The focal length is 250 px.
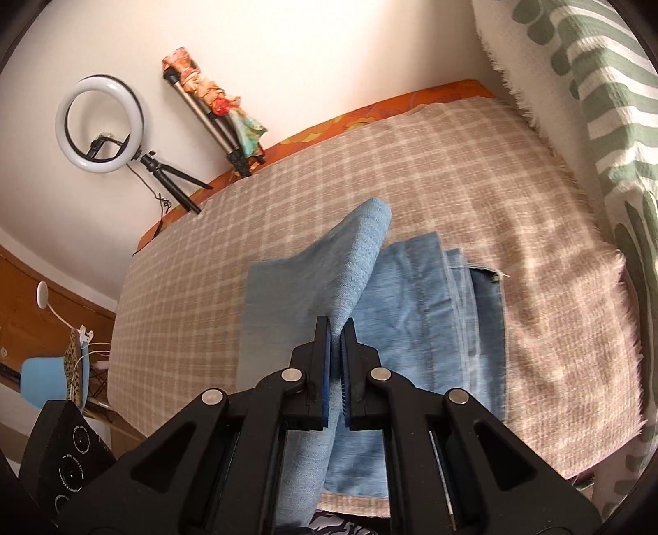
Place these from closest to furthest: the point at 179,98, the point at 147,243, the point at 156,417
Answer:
the point at 156,417 < the point at 179,98 < the point at 147,243

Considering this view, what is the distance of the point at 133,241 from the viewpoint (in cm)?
82.5

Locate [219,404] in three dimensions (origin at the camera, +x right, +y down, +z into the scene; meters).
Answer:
(-0.033, 0.043, 0.061)

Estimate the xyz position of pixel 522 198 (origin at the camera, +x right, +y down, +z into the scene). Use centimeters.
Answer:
(23.0, -7.3, 23.3)

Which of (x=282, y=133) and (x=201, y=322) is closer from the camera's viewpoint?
(x=201, y=322)

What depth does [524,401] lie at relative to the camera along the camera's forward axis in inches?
5.96

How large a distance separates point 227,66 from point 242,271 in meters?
0.398

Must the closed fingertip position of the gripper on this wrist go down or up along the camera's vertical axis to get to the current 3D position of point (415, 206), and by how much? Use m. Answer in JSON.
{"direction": "up", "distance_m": 0.102}

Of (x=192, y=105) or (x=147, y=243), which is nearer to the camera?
(x=192, y=105)

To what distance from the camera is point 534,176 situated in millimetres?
235

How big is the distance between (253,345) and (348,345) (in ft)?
0.717

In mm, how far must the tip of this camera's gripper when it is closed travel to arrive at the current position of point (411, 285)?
108

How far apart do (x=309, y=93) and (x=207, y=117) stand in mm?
209

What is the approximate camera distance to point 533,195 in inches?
8.95

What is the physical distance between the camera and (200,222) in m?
0.526

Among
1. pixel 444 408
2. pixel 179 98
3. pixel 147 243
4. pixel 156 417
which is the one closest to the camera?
pixel 444 408

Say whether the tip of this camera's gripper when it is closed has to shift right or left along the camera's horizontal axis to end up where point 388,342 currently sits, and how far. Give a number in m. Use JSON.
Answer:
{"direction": "right", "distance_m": 0.048}

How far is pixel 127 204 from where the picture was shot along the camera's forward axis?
2.104ft

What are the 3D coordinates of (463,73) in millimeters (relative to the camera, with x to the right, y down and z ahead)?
(279, -390, 366)

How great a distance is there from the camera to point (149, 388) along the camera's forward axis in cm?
37.6

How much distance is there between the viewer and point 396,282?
0.712 feet

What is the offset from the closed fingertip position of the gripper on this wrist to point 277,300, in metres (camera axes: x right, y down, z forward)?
(-0.062, 0.010, 0.158)

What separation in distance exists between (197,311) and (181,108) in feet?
1.423

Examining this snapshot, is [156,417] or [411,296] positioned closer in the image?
[411,296]

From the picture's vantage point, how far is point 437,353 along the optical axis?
0.181 metres

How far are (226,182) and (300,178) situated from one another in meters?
0.249

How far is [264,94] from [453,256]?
1.525 ft
